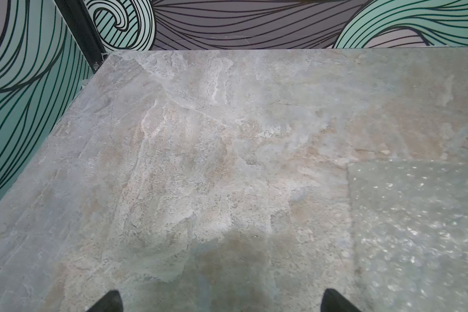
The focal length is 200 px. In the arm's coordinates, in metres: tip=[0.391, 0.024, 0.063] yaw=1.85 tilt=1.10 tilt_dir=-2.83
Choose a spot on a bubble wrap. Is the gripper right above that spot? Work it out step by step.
Bubble wrap: at (432, 211)
Where the gripper would land: (227, 306)
Error right in the picture ≈ 0.171 m
Error up in the picture ≈ 0.061 m
Picture right, in the arm's axes = (cos(yaw), sin(yaw)) = (cos(1.85), sin(1.85)) = (-0.276, 0.961)
Picture up, in the arm's axes = (-sin(yaw), cos(yaw)) = (-0.961, -0.276)
Move = error right · picture right + error up · picture up = 0.171 · (-0.276, 0.961) + 0.061 · (-0.961, -0.276) = (-0.106, 0.147) m
Target = tip + move = (0.391, 0.024) + (-0.106, 0.147) = (0.285, 0.171) m
Distance to move = √((-0.106)² + 0.147²) = 0.181 m
Lined up (within 0.02 m)? 0.181 ≥ 0.02, so no
